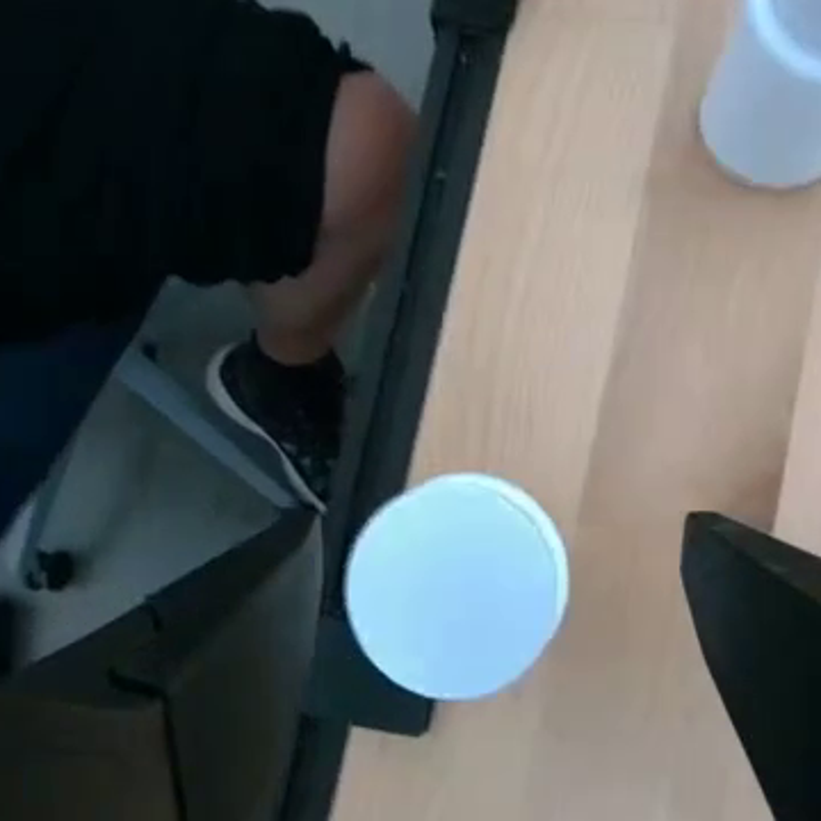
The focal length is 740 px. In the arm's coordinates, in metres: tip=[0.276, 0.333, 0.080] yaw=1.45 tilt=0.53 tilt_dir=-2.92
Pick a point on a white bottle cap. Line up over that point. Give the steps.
White bottle cap: pixel (457, 582)
Spot straight below the gripper: (503, 537)
Offset right in the picture ≈ -0.007 m
Offset up in the picture ≈ -0.007 m
Picture right, in the arm's axes = (cos(yaw), sin(yaw)) = (cos(1.45), sin(1.45)) = (0.121, 0.993)
Picture up, in the arm's axes = (-sin(yaw), cos(yaw)) = (-0.993, 0.121)
Move = offset right * picture right + offset up * picture up = -0.007 * (0.121, 0.993) + (-0.007) * (-0.993, 0.121) = (0.006, -0.008) m
New position = tip + move = (0.276, 0.333) + (0.006, -0.008) = (0.282, 0.325) m
Distance to move = sqrt(0.006^2 + (-0.008)^2) = 0.010 m
Already lined up (within 0.02 m)? 0.010 < 0.02, so yes
